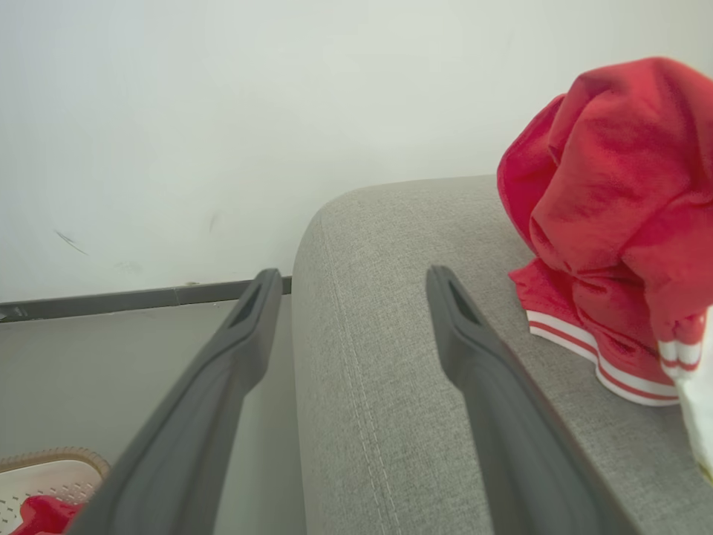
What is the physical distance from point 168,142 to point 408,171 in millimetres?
433

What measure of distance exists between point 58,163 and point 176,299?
336 mm

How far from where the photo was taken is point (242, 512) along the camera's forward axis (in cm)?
46.9

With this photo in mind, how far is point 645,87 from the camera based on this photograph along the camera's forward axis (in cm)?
13.7

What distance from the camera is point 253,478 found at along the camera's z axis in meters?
0.504

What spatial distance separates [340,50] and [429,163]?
0.860ft

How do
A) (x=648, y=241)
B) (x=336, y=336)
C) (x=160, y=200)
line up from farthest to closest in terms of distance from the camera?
(x=160, y=200) → (x=336, y=336) → (x=648, y=241)

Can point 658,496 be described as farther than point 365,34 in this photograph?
No

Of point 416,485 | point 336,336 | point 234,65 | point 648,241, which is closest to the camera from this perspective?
point 648,241

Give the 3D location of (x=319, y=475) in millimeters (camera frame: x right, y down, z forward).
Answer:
(-24, 136, 238)

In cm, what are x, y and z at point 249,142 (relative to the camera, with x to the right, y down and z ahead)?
(-18.5, -21.7, 62.4)

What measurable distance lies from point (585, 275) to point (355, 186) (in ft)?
1.886

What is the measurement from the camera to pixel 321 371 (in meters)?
0.276

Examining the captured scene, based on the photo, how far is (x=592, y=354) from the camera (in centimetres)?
20.8

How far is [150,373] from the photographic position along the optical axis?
636 mm

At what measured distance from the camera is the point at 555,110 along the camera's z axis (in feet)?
0.747

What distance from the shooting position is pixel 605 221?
15.6cm

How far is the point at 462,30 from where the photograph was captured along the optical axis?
0.586 metres

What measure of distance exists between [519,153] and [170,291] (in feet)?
2.419

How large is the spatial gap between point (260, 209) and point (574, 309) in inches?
23.48

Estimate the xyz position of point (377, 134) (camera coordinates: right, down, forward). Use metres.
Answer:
(0.037, -0.239, 0.665)

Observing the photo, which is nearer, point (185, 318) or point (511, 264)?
point (511, 264)

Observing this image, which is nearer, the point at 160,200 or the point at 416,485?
the point at 416,485
